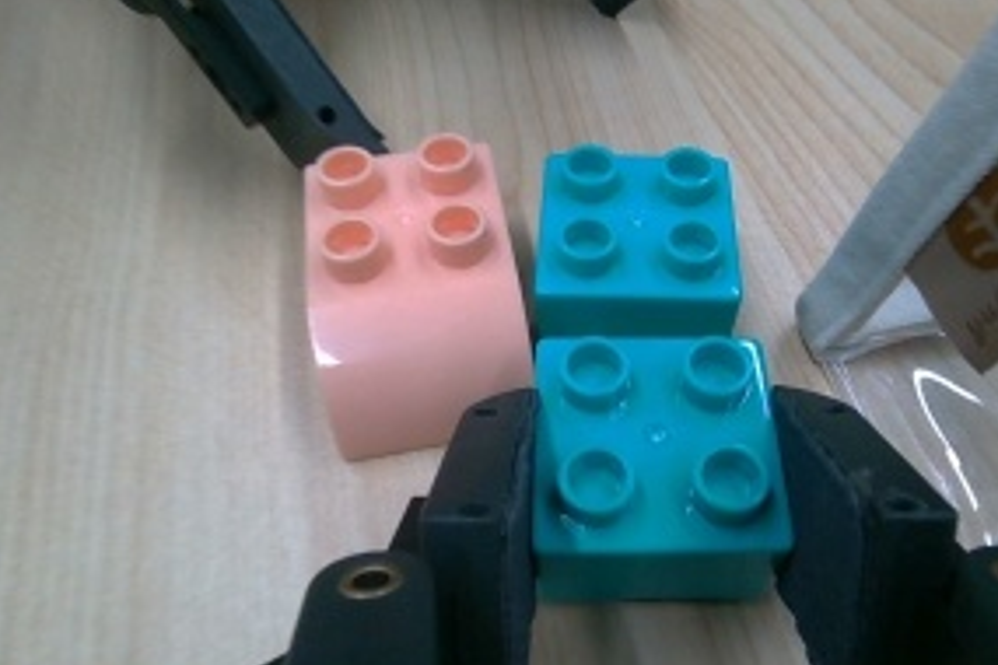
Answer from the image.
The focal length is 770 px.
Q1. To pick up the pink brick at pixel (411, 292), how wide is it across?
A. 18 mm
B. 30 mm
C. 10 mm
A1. B

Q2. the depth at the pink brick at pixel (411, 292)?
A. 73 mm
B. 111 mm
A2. B

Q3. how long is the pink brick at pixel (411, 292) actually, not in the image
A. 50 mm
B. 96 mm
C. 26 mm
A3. A

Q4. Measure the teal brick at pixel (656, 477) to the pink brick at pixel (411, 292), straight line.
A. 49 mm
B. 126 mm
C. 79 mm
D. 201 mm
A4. A

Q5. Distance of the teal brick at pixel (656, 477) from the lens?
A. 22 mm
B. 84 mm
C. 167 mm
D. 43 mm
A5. B

